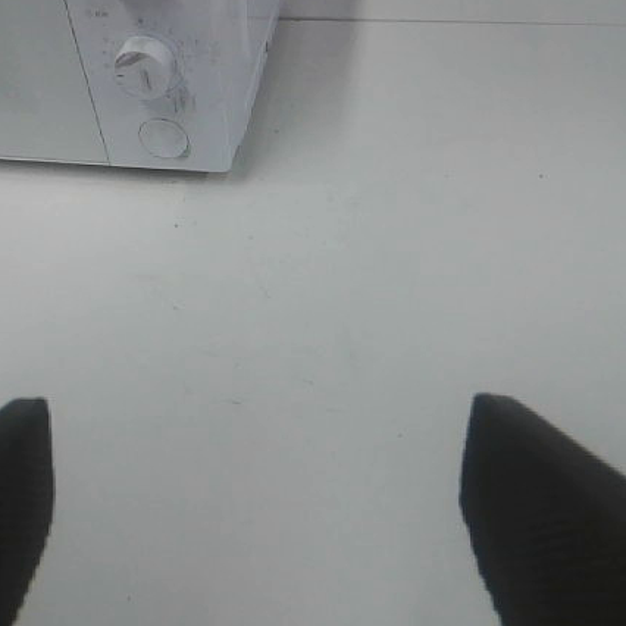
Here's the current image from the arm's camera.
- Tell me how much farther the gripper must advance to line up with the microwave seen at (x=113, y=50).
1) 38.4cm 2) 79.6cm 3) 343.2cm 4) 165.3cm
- 1
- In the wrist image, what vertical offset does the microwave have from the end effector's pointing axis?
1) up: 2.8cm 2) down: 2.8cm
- 1
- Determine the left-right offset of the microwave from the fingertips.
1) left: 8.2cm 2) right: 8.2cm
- 1
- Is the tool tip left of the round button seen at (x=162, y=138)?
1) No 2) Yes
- 1
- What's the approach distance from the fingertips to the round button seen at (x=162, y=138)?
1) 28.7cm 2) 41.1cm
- 2
